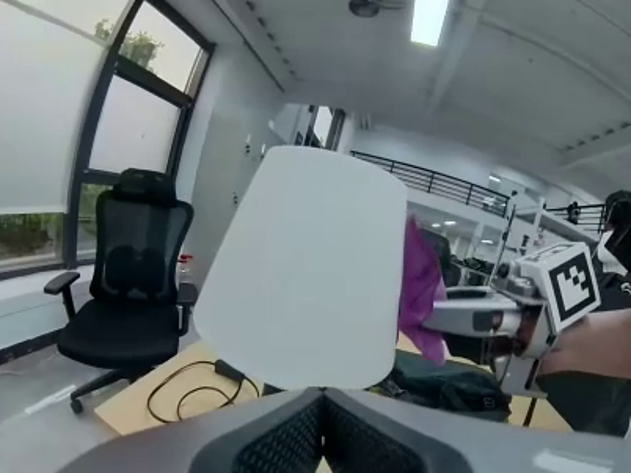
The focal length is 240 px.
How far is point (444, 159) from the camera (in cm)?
481.3
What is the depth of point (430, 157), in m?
4.908
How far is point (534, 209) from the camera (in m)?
2.046
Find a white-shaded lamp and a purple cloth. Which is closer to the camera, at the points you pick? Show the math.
White-shaded lamp: at (300, 296), depth ≈ 16.5 cm
Purple cloth: at (423, 286), depth ≈ 21.2 cm
Depths: 16.5 < 21.2
Answer: white-shaded lamp
